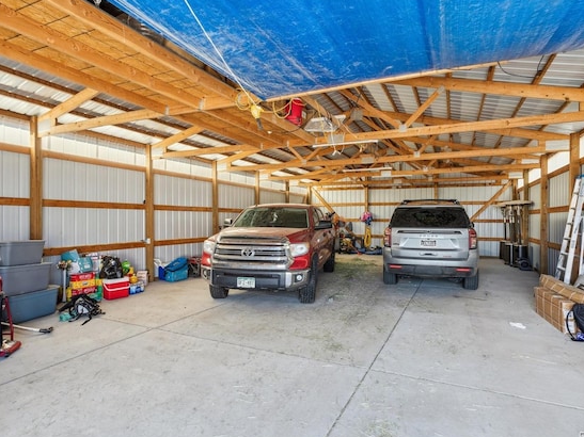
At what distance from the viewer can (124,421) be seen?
230 centimetres

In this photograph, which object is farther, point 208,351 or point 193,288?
point 193,288

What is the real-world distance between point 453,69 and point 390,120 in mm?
3572

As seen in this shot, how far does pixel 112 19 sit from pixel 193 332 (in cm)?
353

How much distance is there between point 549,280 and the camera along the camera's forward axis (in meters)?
4.95

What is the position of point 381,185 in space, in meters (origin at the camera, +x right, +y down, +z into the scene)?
(4.55, -1.64, 15.07)

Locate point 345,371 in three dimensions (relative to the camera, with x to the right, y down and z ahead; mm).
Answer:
(532, 1499, 2956)

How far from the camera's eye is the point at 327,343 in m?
3.65

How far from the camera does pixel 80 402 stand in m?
2.57

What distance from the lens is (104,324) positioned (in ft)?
14.9

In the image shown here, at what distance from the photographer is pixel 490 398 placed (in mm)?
2437

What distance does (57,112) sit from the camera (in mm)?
5266

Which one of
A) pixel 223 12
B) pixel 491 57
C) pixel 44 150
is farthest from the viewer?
pixel 44 150

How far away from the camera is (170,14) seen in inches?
73.2

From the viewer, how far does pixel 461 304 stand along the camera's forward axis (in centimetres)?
520

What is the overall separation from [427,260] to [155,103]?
537cm

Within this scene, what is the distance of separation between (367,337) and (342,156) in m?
8.72

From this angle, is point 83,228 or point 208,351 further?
point 83,228

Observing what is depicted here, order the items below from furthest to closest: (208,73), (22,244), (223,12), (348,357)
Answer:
(22,244)
(208,73)
(348,357)
(223,12)

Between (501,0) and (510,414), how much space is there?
9.13 ft

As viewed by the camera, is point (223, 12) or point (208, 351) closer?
point (223, 12)

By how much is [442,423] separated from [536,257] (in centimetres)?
901

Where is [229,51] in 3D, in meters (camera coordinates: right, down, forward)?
(-0.45, -1.21, 2.23)
